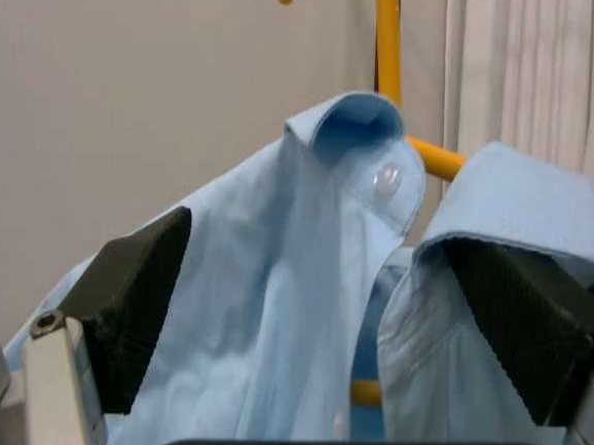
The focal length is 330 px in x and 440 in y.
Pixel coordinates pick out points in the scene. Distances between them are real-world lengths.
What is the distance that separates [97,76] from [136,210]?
0.557 feet

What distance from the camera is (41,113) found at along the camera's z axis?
1.584 ft

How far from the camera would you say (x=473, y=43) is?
0.933 meters

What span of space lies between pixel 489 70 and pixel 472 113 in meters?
0.090

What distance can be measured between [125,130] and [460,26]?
35.87 inches

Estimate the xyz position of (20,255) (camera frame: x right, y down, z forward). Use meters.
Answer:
(-0.414, 0.037, 0.479)

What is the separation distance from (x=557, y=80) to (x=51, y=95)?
1.037 m

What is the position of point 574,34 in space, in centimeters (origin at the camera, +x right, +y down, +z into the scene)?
(63.3, -32.1, 77.6)

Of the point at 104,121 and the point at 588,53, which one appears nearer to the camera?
the point at 104,121

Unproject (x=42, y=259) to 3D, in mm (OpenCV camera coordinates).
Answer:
(-390, 43, 494)

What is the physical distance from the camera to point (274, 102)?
27.12 inches

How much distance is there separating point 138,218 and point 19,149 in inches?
7.07

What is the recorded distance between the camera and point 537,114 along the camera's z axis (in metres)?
0.825

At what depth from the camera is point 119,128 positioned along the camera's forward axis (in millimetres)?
541

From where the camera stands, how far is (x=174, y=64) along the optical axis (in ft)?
1.907

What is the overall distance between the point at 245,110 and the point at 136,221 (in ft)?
0.842

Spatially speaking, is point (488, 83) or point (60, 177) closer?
point (60, 177)

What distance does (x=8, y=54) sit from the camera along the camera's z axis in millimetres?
458

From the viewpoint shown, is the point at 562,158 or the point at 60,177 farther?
the point at 562,158

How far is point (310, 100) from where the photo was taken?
2.422ft

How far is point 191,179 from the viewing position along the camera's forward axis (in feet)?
2.000
